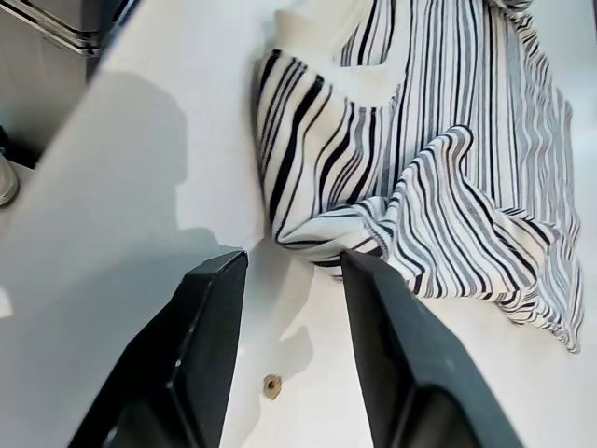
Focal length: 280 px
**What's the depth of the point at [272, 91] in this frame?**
Somewhere near 104 mm.

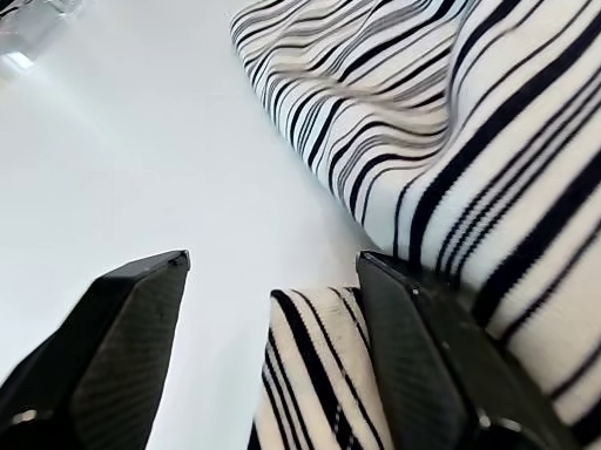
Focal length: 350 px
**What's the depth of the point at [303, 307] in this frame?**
Somewhere near 94 mm.

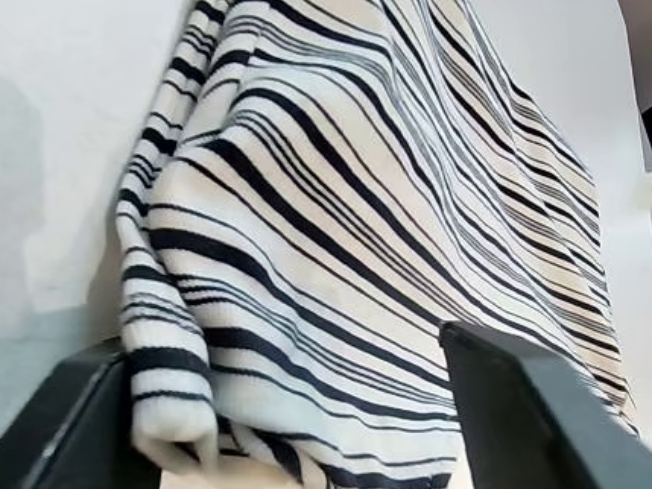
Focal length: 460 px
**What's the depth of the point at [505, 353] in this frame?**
Somewhere near 73 mm.

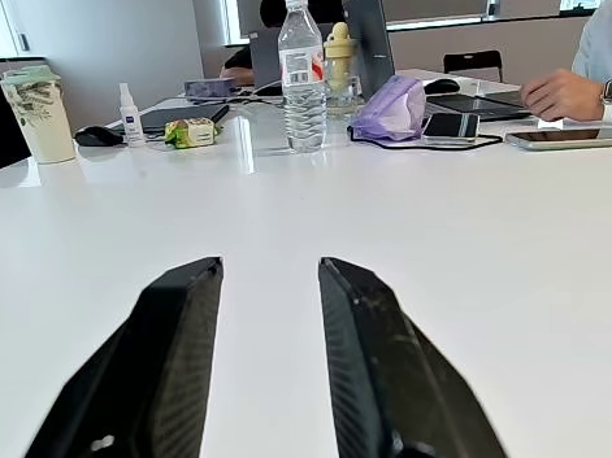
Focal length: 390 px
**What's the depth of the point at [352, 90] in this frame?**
Somewhere near 915 mm.

